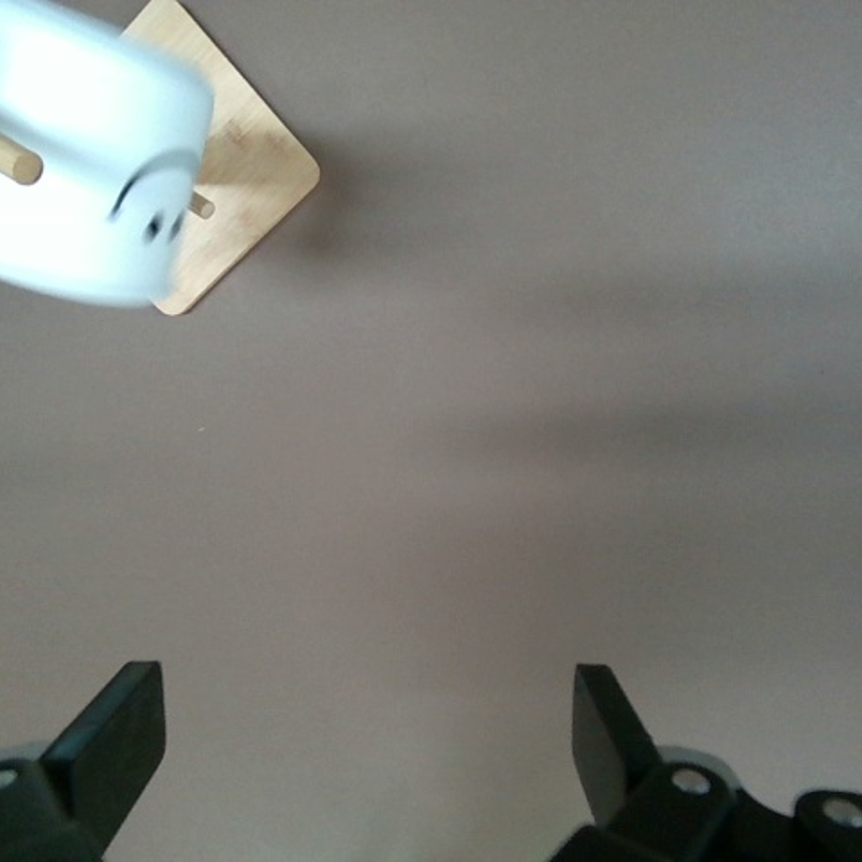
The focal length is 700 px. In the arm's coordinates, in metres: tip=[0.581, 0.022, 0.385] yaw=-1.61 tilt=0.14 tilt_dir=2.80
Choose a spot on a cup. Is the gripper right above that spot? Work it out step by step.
Cup: at (114, 115)
Going straight down, the gripper lands at: (420, 409)
Offset right in the image: about -0.093 m
Offset up in the image: about 0.153 m
Image right, in the arm's axes = (cos(yaw), sin(yaw)) = (cos(-1.61), sin(-1.61)) = (-0.039, -0.999)
Image up, in the arm's axes = (-sin(yaw), cos(yaw)) = (0.999, -0.039)
Move = offset right * image right + offset up * image up = -0.093 * (-0.039, -0.999) + 0.153 * (0.999, -0.039) = (0.156, 0.087) m
Target = tip + move = (0.581, 0.022) + (0.156, 0.087) = (0.737, 0.109) m
Distance to move = sqrt(0.156^2 + 0.087^2) = 0.179 m
Lined up (within 0.02 m)? 0.179 >= 0.02, so no
